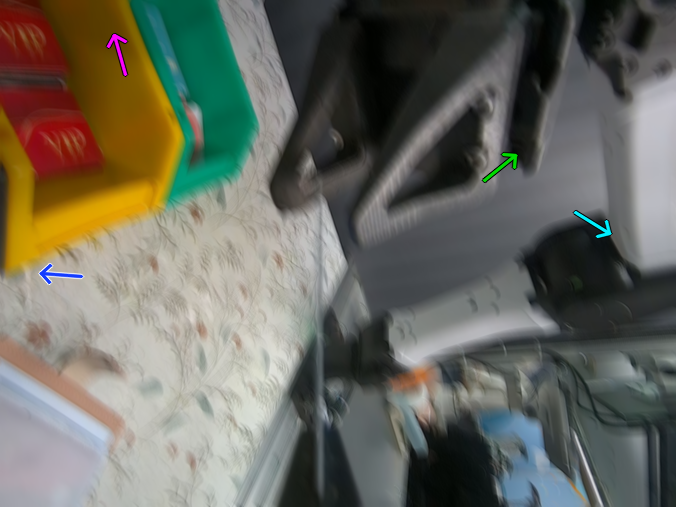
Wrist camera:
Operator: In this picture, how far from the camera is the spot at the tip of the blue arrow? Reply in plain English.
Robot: It's 215 mm away.
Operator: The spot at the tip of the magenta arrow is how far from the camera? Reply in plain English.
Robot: Estimated at 223 mm.
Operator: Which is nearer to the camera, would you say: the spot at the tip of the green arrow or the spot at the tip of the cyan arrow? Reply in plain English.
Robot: Pretty sure it's the spot at the tip of the green arrow.
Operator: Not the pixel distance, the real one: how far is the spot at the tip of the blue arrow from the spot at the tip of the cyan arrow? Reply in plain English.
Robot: approx 452 mm
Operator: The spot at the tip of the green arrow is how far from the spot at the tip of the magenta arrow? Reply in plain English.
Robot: 259 mm or so.
